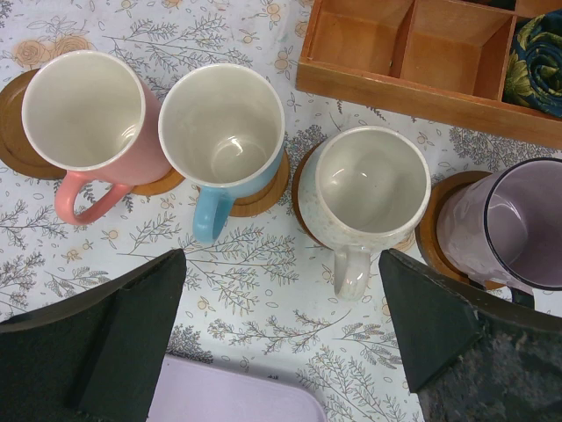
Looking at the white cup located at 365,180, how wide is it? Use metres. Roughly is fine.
About 0.09 metres.
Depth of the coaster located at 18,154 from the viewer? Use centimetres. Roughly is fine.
Close to 32 centimetres.
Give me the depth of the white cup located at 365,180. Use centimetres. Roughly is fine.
Somewhere near 32 centimetres.
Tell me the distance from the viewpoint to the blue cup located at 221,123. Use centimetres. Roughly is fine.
The camera is 29 centimetres from the blue cup located at 221,123.
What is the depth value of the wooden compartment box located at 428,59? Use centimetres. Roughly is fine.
About 34 centimetres.
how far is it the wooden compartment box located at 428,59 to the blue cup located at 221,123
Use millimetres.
Estimated: 213 millimetres.
